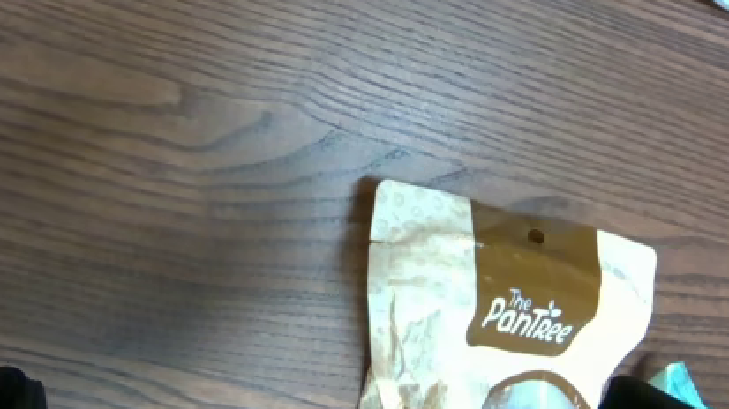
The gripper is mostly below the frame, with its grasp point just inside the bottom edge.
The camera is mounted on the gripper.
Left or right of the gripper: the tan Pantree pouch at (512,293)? right
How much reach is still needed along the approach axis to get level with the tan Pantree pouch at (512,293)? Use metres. 0.124
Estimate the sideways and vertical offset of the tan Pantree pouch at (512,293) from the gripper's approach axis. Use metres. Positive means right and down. 0.082, 0.065
